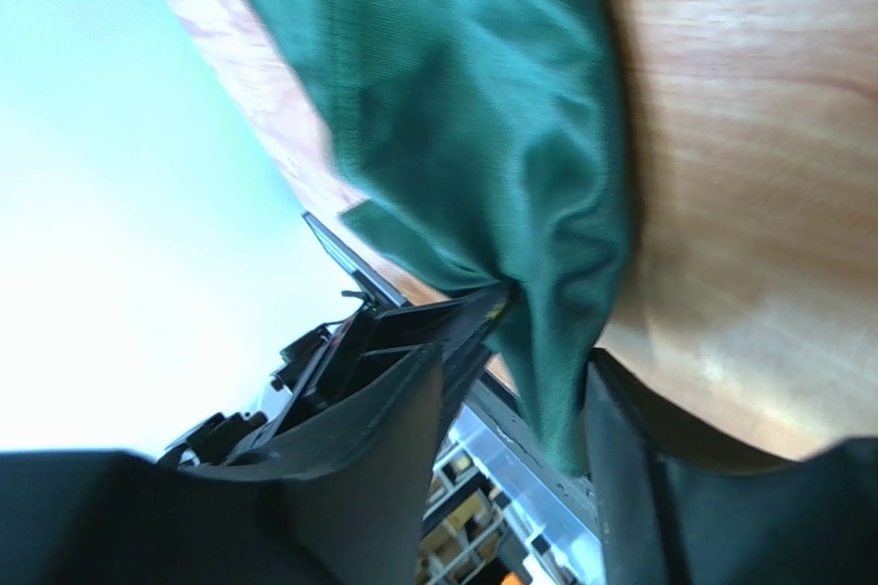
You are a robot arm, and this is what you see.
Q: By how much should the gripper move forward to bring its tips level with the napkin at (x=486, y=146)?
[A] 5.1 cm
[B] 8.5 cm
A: A
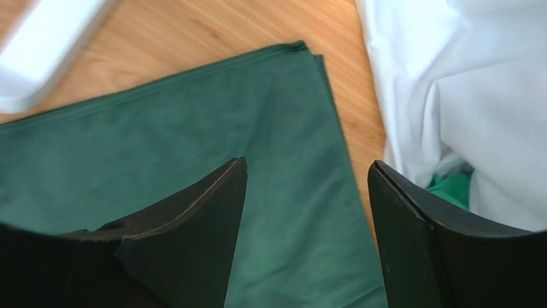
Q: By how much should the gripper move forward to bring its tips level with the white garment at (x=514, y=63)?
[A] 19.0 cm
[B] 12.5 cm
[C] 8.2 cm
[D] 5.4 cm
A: B
